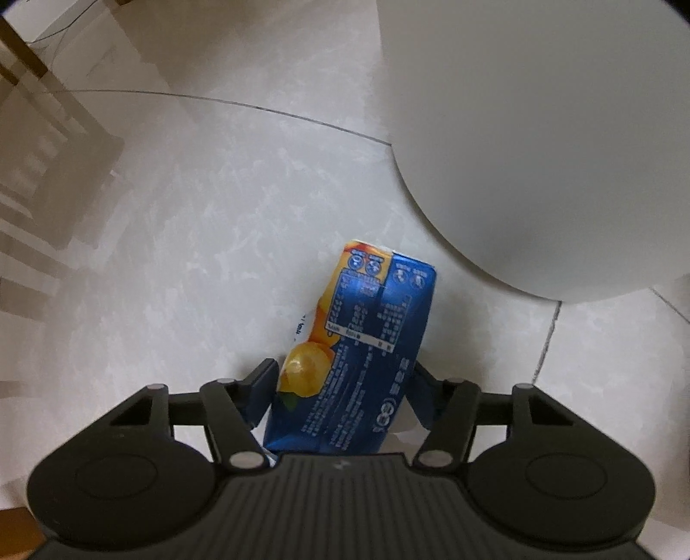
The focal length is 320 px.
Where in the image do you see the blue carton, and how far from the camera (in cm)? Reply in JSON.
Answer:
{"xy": [367, 345], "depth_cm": 14.7}

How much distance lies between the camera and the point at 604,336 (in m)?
0.17

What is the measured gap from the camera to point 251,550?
1.43 inches

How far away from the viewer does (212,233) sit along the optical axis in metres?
0.21

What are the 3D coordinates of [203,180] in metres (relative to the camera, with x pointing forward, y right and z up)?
(0.222, -0.108, 0.092)

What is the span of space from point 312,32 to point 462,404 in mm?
374

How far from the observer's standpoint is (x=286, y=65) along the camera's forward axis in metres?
0.25

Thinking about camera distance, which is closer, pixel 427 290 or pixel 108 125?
pixel 427 290

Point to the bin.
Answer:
(539,142)

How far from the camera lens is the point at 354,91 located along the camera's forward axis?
230 millimetres

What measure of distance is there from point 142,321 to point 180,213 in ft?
0.29

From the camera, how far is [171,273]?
8.17 inches

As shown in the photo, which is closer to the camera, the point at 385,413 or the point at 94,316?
the point at 385,413

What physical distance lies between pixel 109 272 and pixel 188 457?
23.1cm

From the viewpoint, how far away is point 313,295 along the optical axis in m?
0.20

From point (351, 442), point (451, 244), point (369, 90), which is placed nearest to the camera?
point (351, 442)

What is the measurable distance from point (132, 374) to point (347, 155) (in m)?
0.23

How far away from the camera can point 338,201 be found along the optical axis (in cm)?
20.7

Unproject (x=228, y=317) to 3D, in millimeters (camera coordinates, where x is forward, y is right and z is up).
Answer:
(197, -73, -13)
